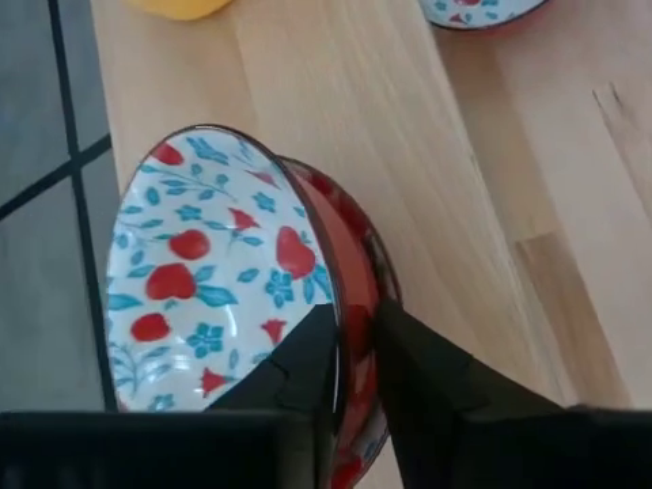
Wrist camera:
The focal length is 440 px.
Is point (530, 194) nearer the camera than the floral bowl at (220, 265), or is it the reverse?
It looks like the floral bowl at (220, 265) is nearer.
distance from camera to point (11, 114)?
Estimated at 220 cm.
Point (337, 332) closer than 7 cm to the lens?
No.
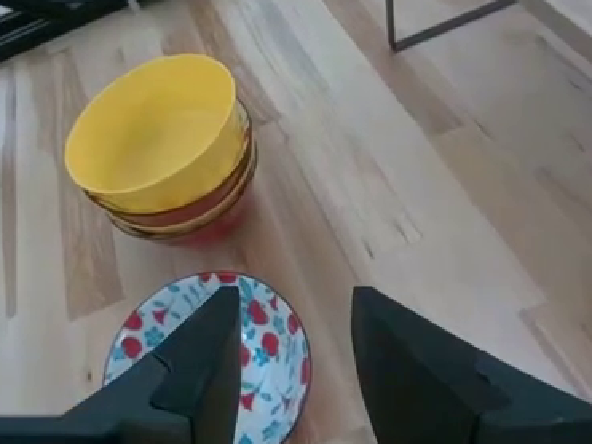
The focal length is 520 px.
Is point (27, 225) nearer the camera than the speckled bowl at (272, 353), or is it the reverse?
It looks like the speckled bowl at (272, 353) is nearer.
distance from camera to point (270, 248)?
Estimated at 38 cm.
Point (340, 283) closer than 20 cm to the lens?
No.
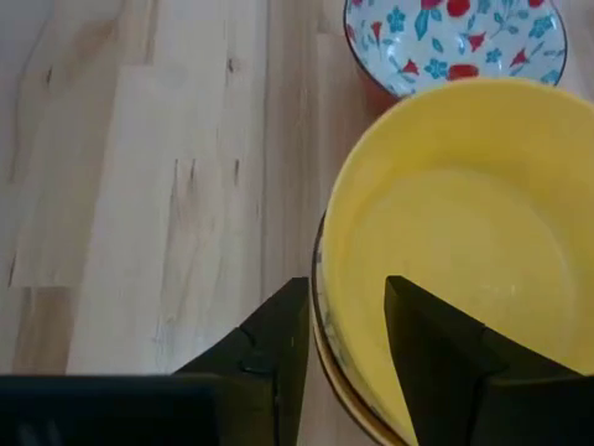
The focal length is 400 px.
Is point (452, 359) nearer the camera than point (182, 179), or is it the reverse?
It looks like point (452, 359) is nearer.
distance from camera to the plain yellow bowl at (485, 248)?
Estimated at 15 cm.
Point (484, 129) closer than 30 cm to the lens?
Yes.
